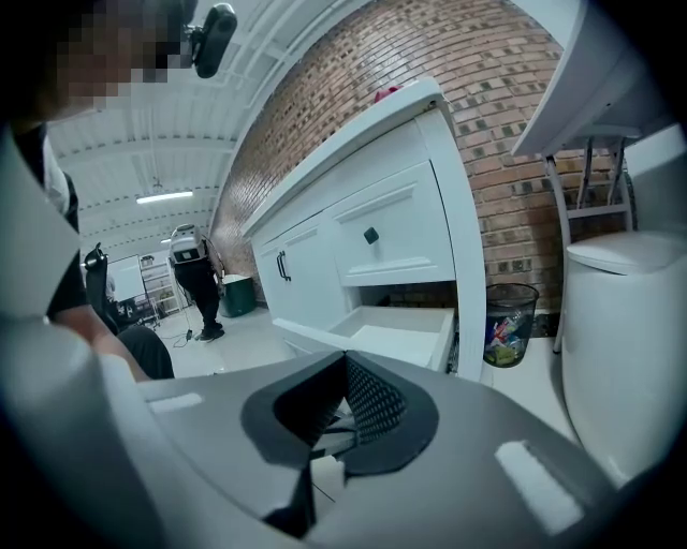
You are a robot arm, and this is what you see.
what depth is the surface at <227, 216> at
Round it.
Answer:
~270 cm
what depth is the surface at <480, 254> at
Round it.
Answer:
~23 cm
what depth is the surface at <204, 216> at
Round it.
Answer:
~364 cm
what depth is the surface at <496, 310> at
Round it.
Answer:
~55 cm
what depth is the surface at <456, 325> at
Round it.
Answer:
~30 cm
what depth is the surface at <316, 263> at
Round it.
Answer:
~51 cm
